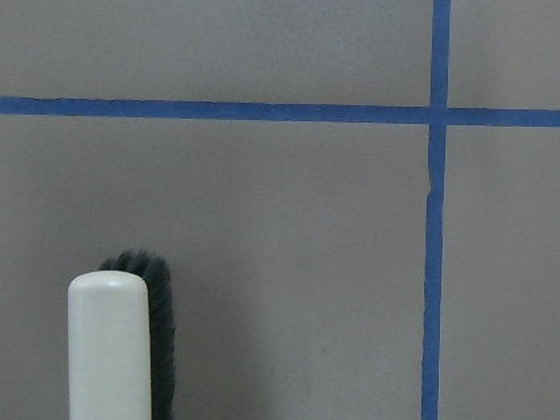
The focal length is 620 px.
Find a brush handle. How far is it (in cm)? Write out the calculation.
Location: (107, 300)
Opposite edges: (69, 406), (149, 404)
Size in the image = √((149 − 69)² + (406 − 404)²) = 80 px
True size ≈ 3.8 cm
Depth = focal length × true size / size in the image = 620 × 3.8 / 80 = 29.4 cm
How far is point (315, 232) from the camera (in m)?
0.359
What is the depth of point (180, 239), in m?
0.357
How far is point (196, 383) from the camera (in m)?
0.360
